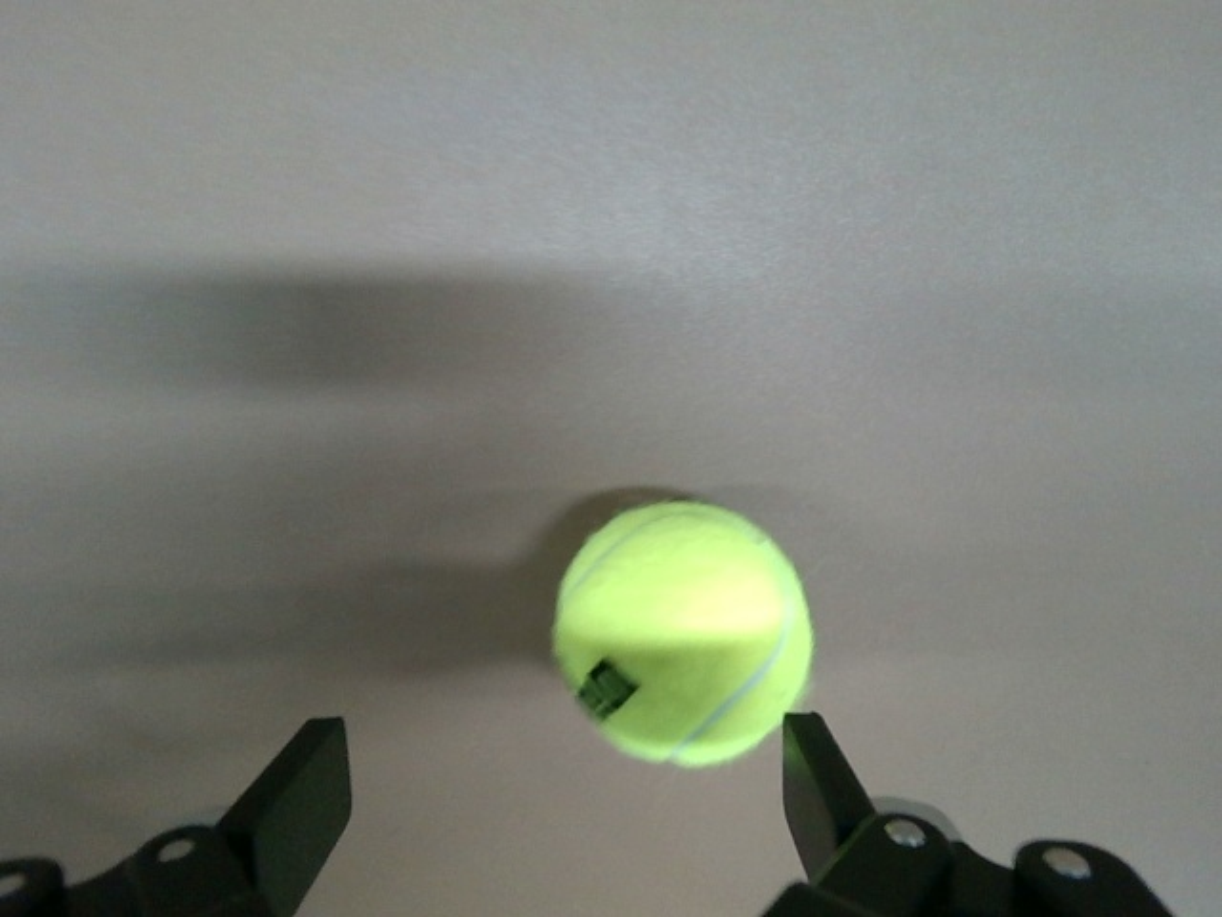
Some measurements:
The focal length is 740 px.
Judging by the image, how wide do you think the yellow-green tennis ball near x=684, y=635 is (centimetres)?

6.5 centimetres

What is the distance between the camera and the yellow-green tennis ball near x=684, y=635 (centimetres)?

17.5 centimetres

